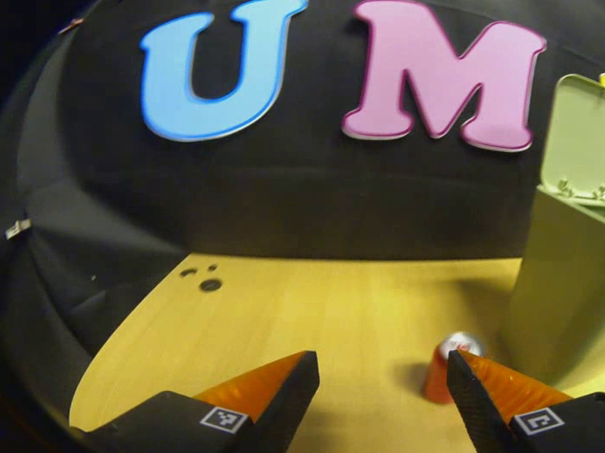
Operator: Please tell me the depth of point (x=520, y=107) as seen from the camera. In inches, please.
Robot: 13.2 in
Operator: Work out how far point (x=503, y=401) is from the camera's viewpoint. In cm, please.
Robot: 6.7 cm
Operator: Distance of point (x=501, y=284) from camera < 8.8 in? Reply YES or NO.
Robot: NO
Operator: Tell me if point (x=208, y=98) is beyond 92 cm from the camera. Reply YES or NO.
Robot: NO
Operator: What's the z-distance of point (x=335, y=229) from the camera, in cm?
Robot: 56.8 cm
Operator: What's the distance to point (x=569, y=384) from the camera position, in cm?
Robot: 17.6 cm
